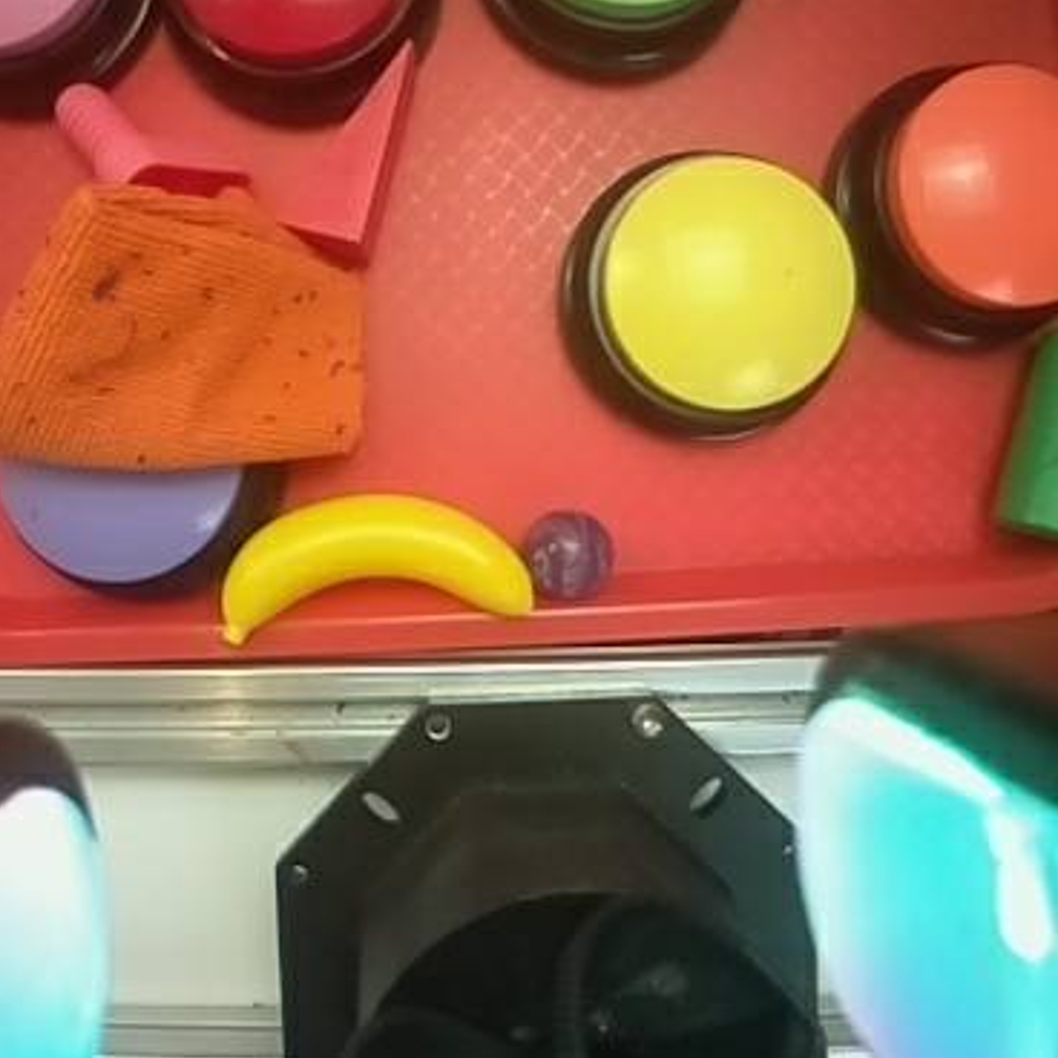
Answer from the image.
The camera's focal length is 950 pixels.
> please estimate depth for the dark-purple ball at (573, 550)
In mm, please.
about 270 millimeters
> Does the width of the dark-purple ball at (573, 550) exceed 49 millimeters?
no
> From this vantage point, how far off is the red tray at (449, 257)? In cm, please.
about 29.4 centimeters
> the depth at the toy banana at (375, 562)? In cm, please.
about 26.8 centimeters
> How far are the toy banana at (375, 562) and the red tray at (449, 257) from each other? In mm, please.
about 97 millimeters
